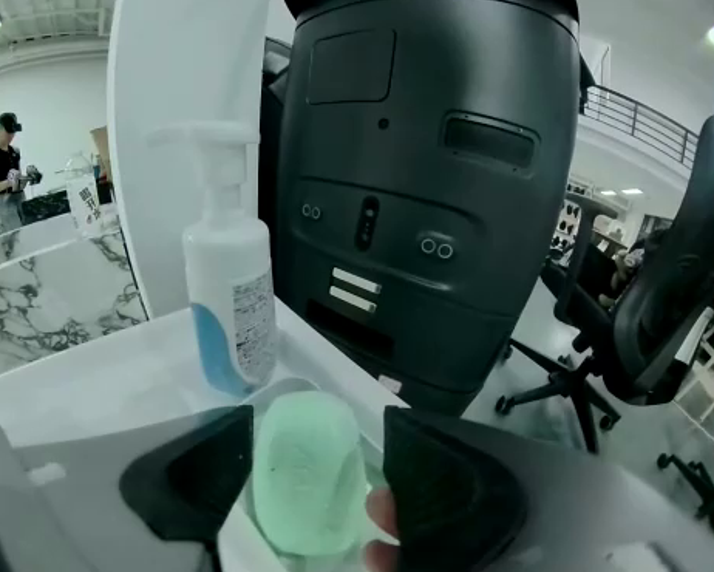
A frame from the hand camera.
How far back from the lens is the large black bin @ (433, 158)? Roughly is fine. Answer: 29 cm.
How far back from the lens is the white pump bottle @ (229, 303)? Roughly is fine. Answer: 10 cm.
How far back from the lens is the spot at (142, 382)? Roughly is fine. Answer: 12 cm.
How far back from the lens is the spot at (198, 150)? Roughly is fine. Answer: 8 cm.
